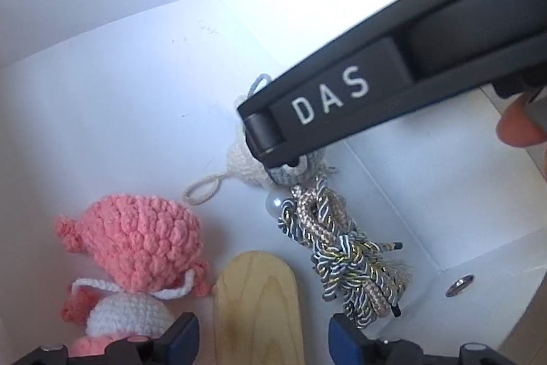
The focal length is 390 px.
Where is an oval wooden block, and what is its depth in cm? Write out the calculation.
Position in the image: (260, 361)
Endpoints: (215, 341), (301, 335)
Span in the image = √((301 - 215)² + (341 - 335)²) = 86 px
True span ≈ 4.5 cm
Depth = focal length × true span / span in the image = 390 × 4.5 / 86 = 20.4 cm
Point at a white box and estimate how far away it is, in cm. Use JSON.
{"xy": [73, 56], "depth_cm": 24.6}
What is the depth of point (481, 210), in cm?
20.4
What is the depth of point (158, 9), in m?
0.28
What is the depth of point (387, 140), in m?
0.24
